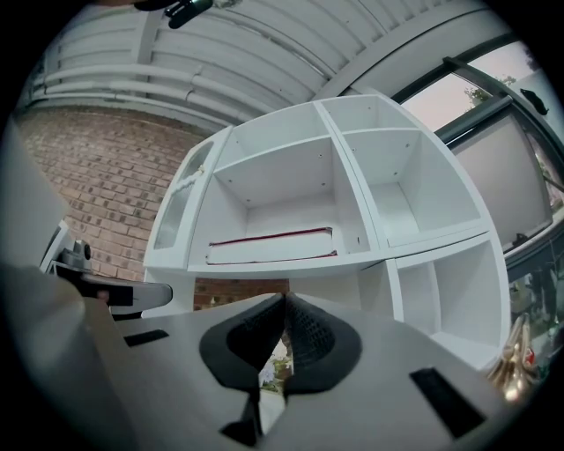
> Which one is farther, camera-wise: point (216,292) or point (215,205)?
point (216,292)
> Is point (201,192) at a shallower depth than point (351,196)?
no
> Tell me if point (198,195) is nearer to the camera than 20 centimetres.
no
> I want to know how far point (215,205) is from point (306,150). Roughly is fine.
35 centimetres
